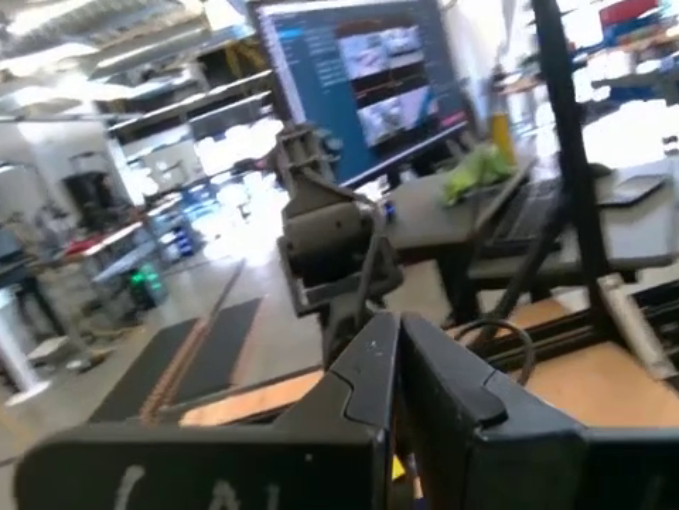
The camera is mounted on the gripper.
Question: Assess if the spot at pixel column 27, row 439 is at a larger distance from the camera than the spot at pixel column 225, row 89. Answer yes or no.
Answer: No

Question: So how far away from us is the spot at pixel column 198, row 381 in this picture, in metres? No need to be exact. Digits only.
Answer: 2.9

Question: Tell me how far into the scene the spot at pixel column 270, row 403 sits, measured from the camera. Answer in metres. No need to be exact. Digits only.
Answer: 0.8

Question: Give me the depth of the spot at pixel column 82, row 221. Answer in metres. No need to be exact. Digits only.
Answer: 5.1

